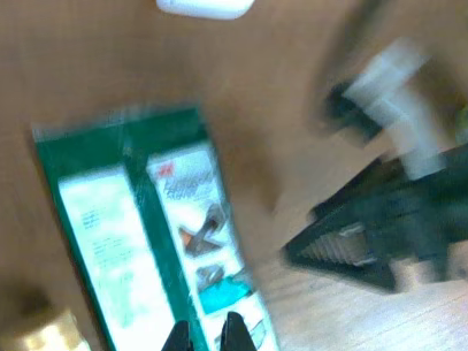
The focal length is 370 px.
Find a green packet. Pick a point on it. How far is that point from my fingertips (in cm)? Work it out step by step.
Where the fingertips would meet: at (195, 340), depth ≈ 9.5 cm
Green packet: at (132, 172), depth ≈ 30.2 cm
Forward = object depth − fingertip depth = 30.2 − 9.5 = 20.7 cm
Right of the fingertips ≈ -5.3 cm
Down from the fingertips ≈ -6.3 cm
Total distance = √(forward² + right² + down²) = √(20.7² + (-5.3)² + (-6.3)²) = 22.3 cm
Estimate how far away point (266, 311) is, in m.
0.347
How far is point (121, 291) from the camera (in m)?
0.291
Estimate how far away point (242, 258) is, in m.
0.342
